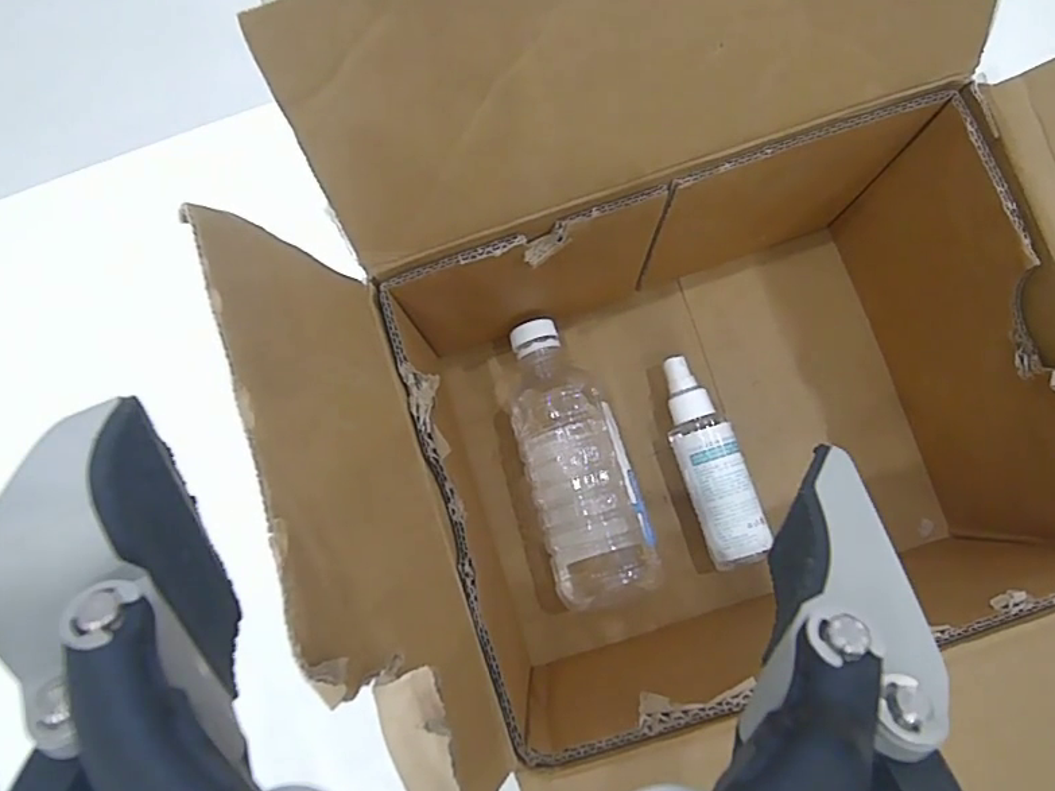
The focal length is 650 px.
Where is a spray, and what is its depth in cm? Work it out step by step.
Location: (710, 456)
Edges: (673, 355), (746, 562)
Size in pixels = √((746 - 673)² + (562 - 355)²) = 219 px
True size ≈ 13.7 cm
Distance = focal length · true size / size in pixels = 650 · 13.7 / 219 = 40.7 cm
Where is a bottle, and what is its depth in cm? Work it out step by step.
Location: (584, 488)
Edges: (522, 323), (620, 606)
Size in pixels = √((620 - 522)² + (606 - 323)²) = 299 px
True size ≈ 18.6 cm
Distance = focal length · true size / size in pixels = 650 · 18.6 / 299 = 40.4 cm
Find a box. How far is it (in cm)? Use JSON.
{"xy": [673, 11], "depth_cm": 24.6}
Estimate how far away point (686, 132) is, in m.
0.287
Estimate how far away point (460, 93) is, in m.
0.252
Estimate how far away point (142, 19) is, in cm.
122.5
